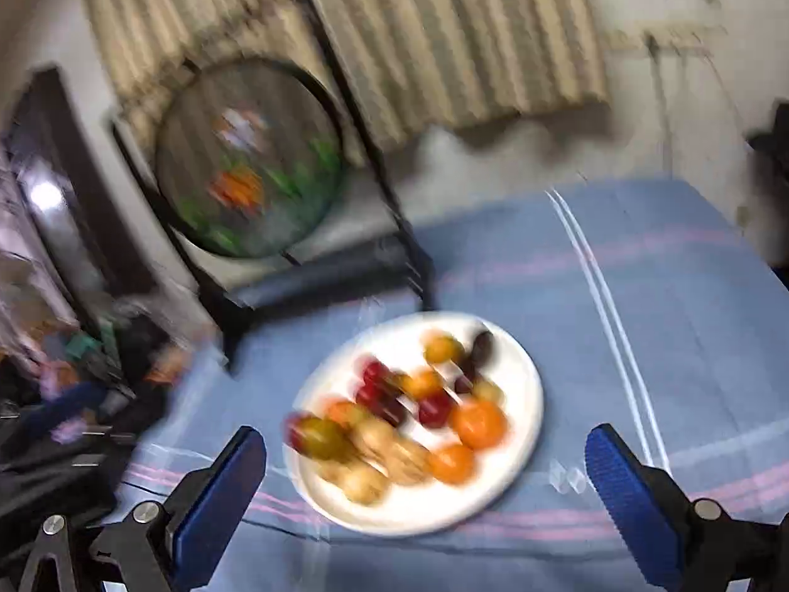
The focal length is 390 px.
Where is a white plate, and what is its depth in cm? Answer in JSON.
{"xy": [424, 508], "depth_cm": 29.6}
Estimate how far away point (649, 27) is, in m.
0.684
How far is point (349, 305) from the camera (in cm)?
57.9
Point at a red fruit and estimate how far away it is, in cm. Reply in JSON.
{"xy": [434, 409], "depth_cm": 34.5}
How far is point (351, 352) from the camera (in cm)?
45.0
